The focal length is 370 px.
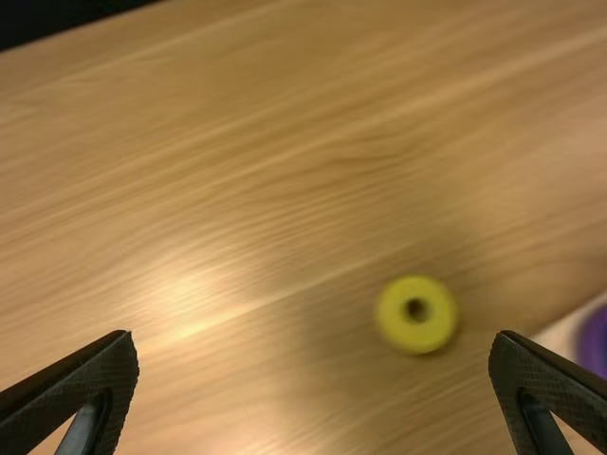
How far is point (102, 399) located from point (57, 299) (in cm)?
24.7

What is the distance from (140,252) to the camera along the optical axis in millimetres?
278

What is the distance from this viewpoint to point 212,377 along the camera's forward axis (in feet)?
0.79

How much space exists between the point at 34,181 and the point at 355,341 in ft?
0.96

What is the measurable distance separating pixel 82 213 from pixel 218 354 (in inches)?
6.37

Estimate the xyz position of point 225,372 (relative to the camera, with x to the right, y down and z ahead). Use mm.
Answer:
(-53, 96, 241)

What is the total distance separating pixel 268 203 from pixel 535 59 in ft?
0.89

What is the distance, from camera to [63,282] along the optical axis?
10.73 inches

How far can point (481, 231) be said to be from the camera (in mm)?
268

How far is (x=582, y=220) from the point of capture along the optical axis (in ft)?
0.87

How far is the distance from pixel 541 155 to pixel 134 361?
0.32 metres

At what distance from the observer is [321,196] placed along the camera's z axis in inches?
11.33

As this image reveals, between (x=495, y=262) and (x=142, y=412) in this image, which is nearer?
(x=142, y=412)

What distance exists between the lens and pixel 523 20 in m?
0.35

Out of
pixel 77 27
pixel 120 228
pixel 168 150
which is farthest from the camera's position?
pixel 77 27

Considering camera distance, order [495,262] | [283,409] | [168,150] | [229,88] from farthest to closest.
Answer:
[229,88] > [168,150] > [495,262] > [283,409]

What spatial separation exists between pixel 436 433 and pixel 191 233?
213 millimetres

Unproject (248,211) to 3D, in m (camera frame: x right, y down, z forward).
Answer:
(-0.044, -0.011, 0.286)

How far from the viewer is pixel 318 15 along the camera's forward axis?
36.8cm

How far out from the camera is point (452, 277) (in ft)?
0.84

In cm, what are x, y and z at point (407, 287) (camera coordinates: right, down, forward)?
(6.4, 4.0, 23.6)

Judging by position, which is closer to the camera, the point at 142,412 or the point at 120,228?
the point at 142,412

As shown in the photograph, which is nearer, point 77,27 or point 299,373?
point 299,373
